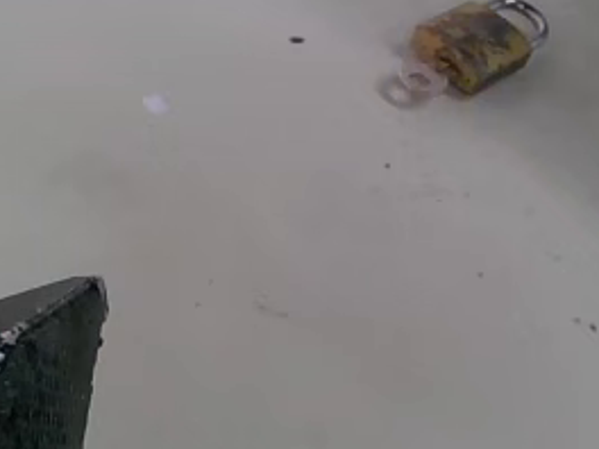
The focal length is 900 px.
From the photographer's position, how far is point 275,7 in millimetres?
232

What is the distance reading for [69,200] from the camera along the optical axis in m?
0.18

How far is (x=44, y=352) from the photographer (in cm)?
8.0

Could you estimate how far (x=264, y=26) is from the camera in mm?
227

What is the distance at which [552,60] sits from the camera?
242 millimetres

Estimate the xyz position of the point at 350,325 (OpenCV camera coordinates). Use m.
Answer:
(0.010, 0.019, 0.171)

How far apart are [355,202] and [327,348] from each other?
4.3 cm

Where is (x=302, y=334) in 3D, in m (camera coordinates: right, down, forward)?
(0.001, 0.021, 0.166)

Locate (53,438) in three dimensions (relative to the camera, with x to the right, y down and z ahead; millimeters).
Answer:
(-23, 20, 81)

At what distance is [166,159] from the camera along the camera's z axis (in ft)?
0.63

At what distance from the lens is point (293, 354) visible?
0.526ft

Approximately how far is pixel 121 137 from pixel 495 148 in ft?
0.29

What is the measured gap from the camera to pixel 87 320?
0.10 m

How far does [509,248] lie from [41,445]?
13.9 cm

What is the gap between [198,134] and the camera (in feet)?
0.65
